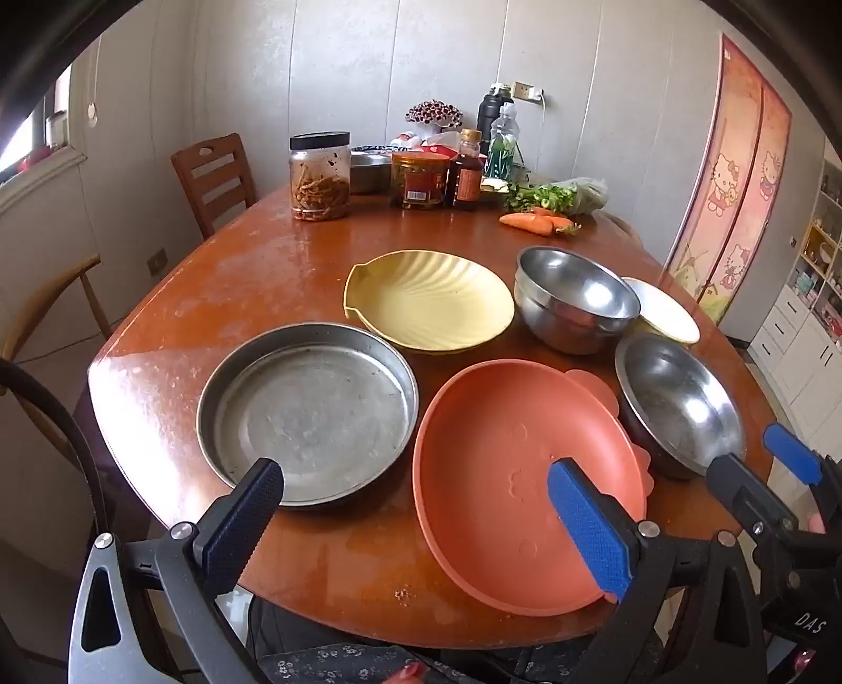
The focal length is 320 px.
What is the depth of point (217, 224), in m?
1.142
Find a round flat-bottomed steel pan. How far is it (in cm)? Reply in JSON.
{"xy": [308, 413], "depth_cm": 20.0}
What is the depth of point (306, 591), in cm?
12.4
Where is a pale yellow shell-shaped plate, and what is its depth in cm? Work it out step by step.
Position in the image: (427, 300)
Opposite edges: (345, 284), (513, 318)
Size in pixels = sqrt((513 - 345)**2 + (318 - 284)**2) = 171 px
True size ~ 14.4 cm
Distance from the camera = focal length * true size / size in pixels = 320 * 14.4 / 171 = 26.9 cm
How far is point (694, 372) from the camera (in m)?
0.218
